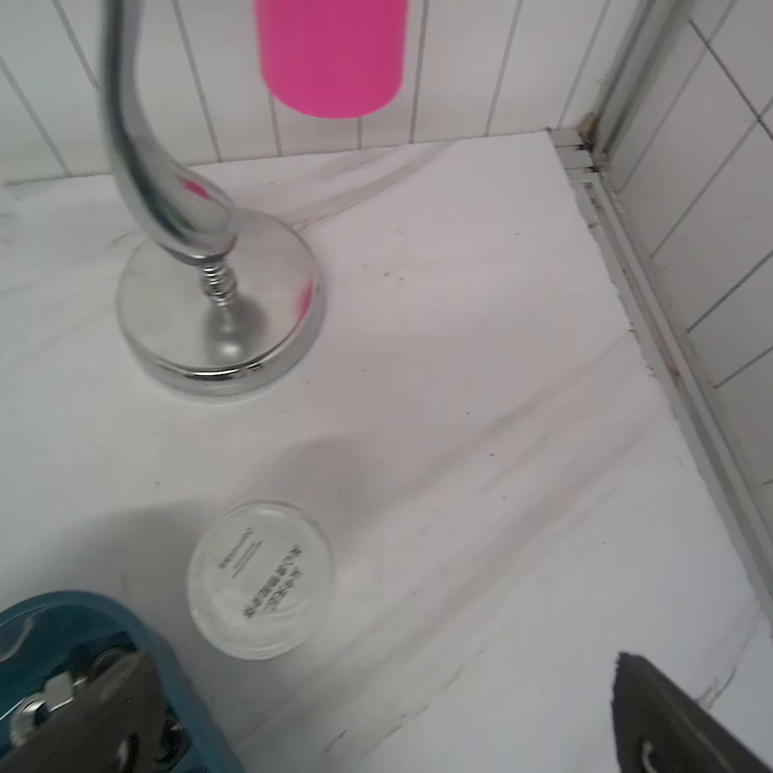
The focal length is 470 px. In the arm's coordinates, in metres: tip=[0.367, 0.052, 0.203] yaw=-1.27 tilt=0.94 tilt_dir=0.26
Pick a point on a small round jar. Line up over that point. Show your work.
Small round jar: pixel (260, 579)
Going straight down, the gripper lands at: (375, 674)
Error right in the image ~ -0.057 m
Error up in the image ~ 0.038 m
Image right, in the arm's axes = (cos(yaw), sin(yaw)) = (cos(-1.27), sin(-1.27)) = (0.296, -0.955)
Image up, in the arm's axes = (-sin(yaw), cos(yaw)) = (0.955, 0.296)
Move = error right * image right + error up * image up = -0.057 * (0.296, -0.955) + 0.038 * (0.955, 0.296) = (0.019, 0.066) m
Target = tip + move = (0.367, 0.052) + (0.019, 0.066) = (0.386, 0.118) m
Distance to move = sqrt(0.019**2 + 0.066**2) = 0.069 m
Lined up to begin with (within 0.02 m)? 0.069 >= 0.02, so no
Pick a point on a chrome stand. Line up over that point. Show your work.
Chrome stand: pixel (218, 309)
Going straight down, the gripper lands at: (375, 674)
Error right in the image ~ -0.115 m
Error up in the image ~ 0.212 m
Image right, in the arm's axes = (cos(yaw), sin(yaw)) = (cos(-1.27), sin(-1.27)) = (0.296, -0.955)
Image up, in the arm's axes = (-sin(yaw), cos(yaw)) = (0.955, 0.296)
Move = error right * image right + error up * image up = -0.115 * (0.296, -0.955) + 0.212 * (0.955, 0.296) = (0.168, 0.173) m
Target = tip + move = (0.367, 0.052) + (0.168, 0.173) = (0.535, 0.225) m
Distance to move = sqrt(0.168**2 + 0.173**2) = 0.241 m
Lined up to begin with (within 0.02 m)? 0.241 >= 0.02, so no
